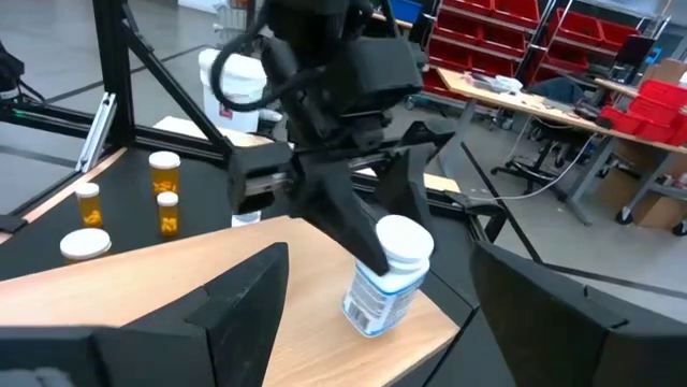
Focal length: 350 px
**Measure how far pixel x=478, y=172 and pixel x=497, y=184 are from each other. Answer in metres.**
~0.204 metres.

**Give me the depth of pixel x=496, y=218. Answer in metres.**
~0.750 metres.

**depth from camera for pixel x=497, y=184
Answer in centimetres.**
~308.3 centimetres.

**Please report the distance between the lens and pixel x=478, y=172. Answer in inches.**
~125.6 inches.

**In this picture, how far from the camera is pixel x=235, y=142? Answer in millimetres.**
~794 millimetres.

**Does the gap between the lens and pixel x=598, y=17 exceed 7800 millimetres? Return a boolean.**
False

